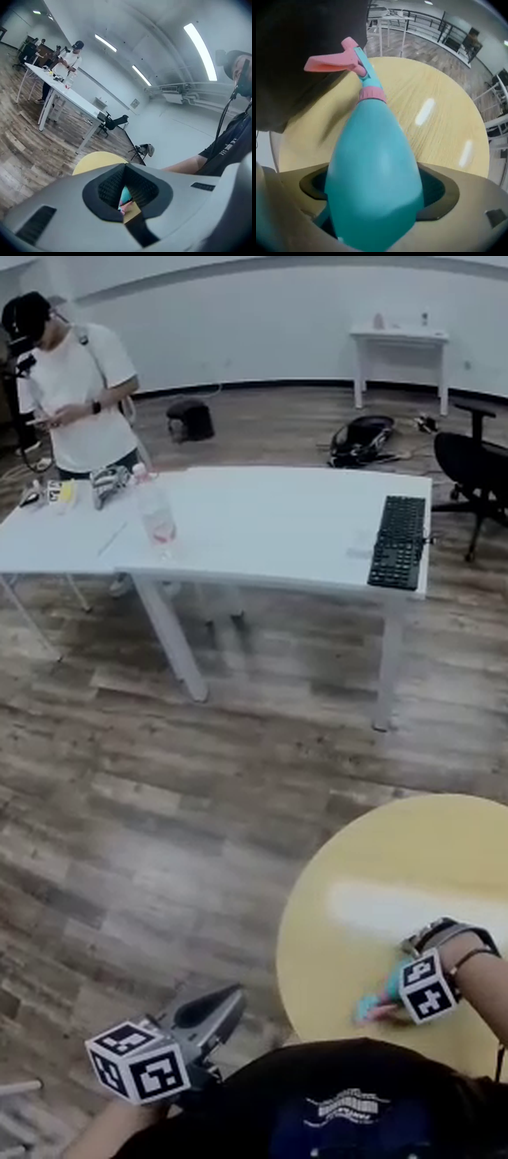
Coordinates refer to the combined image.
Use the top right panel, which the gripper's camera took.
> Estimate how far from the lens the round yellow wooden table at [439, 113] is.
about 14 centimetres
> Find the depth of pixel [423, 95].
about 15 centimetres
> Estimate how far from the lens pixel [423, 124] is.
about 14 centimetres
